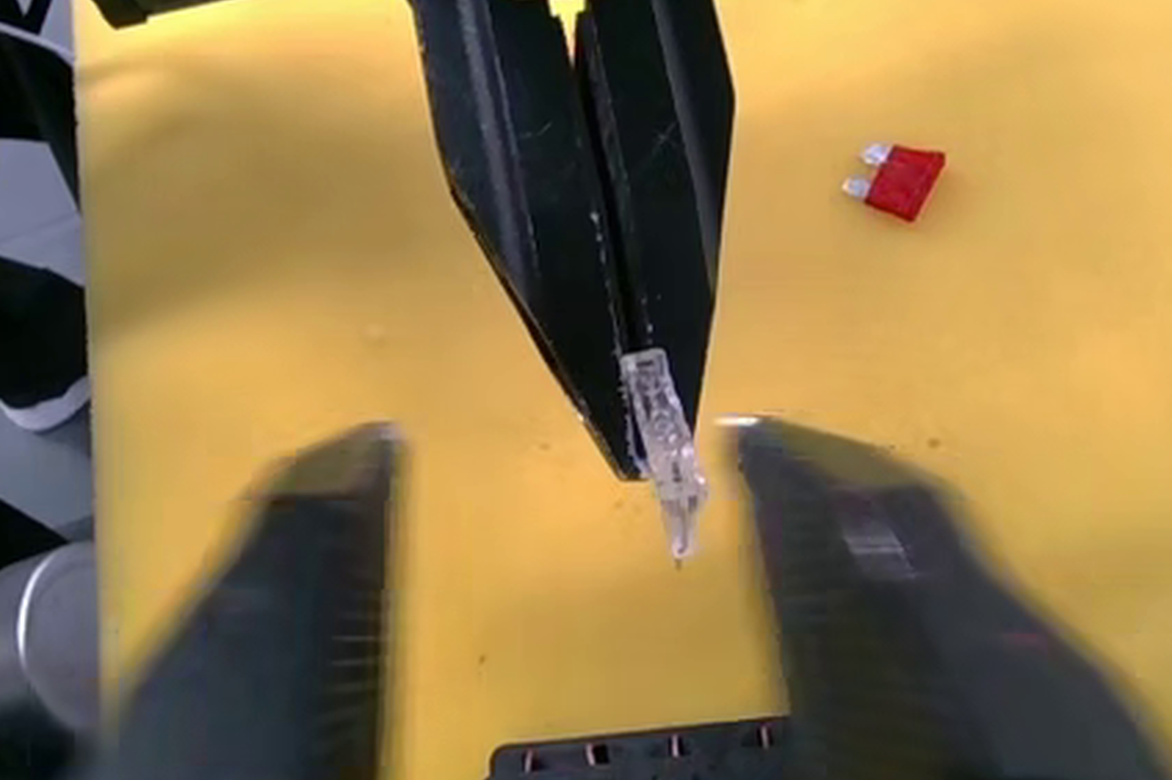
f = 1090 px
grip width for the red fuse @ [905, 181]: 1.8 cm.
